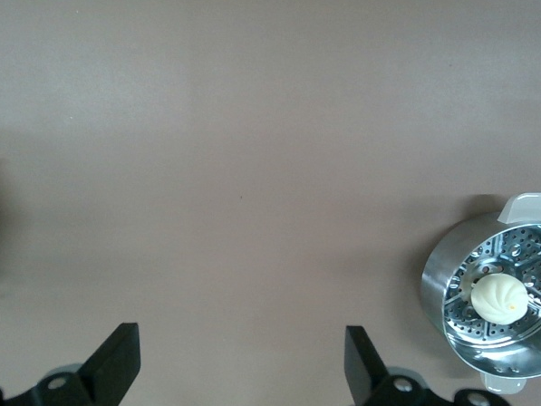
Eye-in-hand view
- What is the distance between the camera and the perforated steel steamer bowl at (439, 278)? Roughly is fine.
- 509 millimetres
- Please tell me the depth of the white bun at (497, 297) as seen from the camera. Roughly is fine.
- 523 millimetres
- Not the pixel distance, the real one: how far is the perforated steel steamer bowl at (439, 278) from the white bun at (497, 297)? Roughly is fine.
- 103 millimetres
